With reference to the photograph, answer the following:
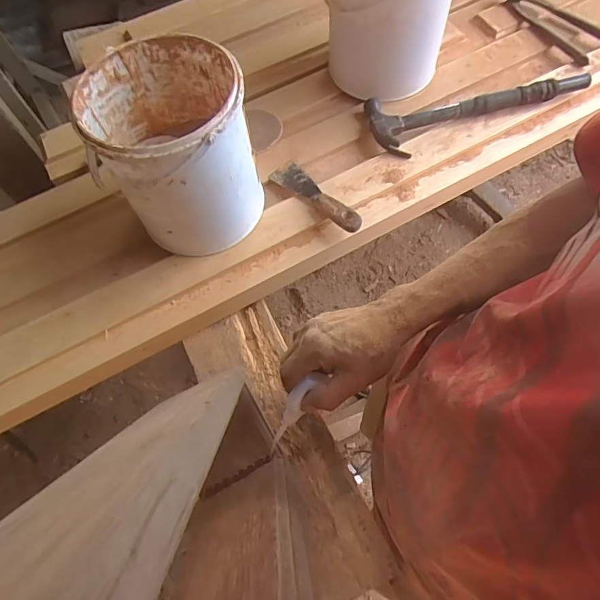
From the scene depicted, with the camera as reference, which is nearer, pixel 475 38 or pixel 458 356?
pixel 458 356

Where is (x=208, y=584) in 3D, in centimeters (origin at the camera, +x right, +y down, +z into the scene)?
(-6.3, 19.6, 29.1)

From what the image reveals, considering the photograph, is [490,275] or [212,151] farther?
[212,151]

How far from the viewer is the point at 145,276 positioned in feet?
1.866

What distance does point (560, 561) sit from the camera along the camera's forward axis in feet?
0.699

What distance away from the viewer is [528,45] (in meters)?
0.722

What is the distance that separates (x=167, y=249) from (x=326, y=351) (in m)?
0.297

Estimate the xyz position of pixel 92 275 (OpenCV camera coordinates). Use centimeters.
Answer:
(-28.6, -3.3, 58.3)

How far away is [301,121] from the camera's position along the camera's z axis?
2.241 feet

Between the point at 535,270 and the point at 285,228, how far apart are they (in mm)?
323

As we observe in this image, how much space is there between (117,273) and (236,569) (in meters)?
0.424

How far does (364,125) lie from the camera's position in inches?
25.94

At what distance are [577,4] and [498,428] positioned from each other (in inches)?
34.48

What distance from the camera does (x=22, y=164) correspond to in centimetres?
96.6

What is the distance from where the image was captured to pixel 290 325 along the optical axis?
1355mm

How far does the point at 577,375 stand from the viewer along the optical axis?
0.220 metres

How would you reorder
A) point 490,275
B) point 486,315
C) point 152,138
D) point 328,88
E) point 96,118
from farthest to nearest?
1. point 328,88
2. point 152,138
3. point 96,118
4. point 490,275
5. point 486,315

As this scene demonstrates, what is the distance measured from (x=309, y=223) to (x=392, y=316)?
23.7 cm

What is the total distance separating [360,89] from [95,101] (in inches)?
15.73

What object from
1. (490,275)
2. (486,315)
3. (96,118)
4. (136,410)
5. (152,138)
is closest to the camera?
(486,315)

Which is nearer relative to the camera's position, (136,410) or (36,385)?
(36,385)

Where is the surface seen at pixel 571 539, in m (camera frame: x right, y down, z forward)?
(0.132, 0.117, 0.206)

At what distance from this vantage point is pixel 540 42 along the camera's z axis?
2.367 feet
